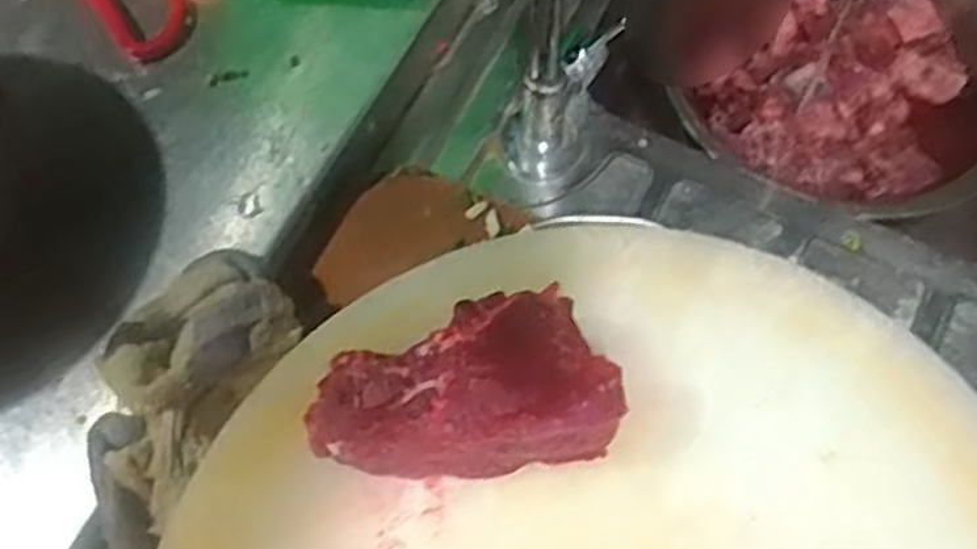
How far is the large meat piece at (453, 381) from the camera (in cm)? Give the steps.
Endpoints: (304, 426), (619, 369)
True span ≈ 14.4 cm
Span in pixels = sqrt((619 - 304)^2 + (426 - 369)^2) = 320 px
Focal length ≈ 950 px
Depth = focal length * true span / span in pixels = 950 * 14.4 / 320 = 42.8 cm
